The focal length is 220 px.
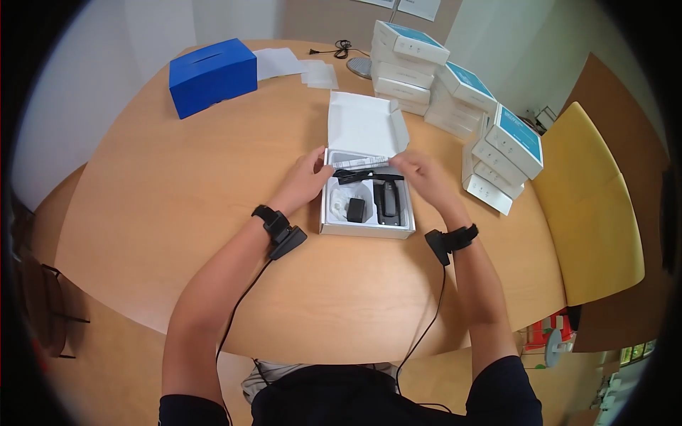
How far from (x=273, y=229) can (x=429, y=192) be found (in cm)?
27.7

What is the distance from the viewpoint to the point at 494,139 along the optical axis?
16.14 inches

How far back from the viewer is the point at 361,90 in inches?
26.69

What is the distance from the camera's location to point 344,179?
46.7 cm

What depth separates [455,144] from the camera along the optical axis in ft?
2.059

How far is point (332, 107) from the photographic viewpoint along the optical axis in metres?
0.504

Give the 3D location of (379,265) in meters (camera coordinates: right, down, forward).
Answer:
(0.067, 0.082, 0.395)

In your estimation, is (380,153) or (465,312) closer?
(465,312)

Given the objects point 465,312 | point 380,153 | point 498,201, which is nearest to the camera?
point 465,312

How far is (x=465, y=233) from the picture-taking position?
13.56 inches

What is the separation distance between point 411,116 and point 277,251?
58.9 centimetres

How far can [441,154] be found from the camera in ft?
1.878

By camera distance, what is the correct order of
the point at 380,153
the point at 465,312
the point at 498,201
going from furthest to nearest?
the point at 498,201, the point at 380,153, the point at 465,312

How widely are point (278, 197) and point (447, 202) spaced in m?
0.289

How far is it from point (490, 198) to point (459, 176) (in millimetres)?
113

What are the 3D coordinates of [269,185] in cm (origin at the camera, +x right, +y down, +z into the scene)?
(-15.2, -7.3, 42.8)

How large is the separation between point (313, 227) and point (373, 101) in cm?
39.3

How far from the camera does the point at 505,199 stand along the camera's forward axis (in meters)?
0.512

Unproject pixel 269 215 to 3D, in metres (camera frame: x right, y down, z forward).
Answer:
(-0.110, -0.009, 0.317)

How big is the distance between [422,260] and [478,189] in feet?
0.931

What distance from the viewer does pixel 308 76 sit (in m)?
0.628

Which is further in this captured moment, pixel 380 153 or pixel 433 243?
pixel 380 153

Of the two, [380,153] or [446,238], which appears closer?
[446,238]
